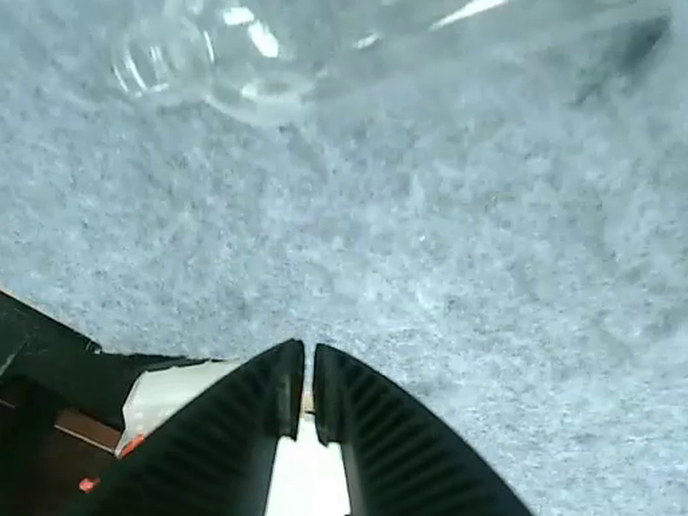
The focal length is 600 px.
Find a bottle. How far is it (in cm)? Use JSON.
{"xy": [280, 22], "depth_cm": 14.3}
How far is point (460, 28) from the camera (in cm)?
13.9
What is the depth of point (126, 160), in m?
0.174
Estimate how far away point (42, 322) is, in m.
0.223
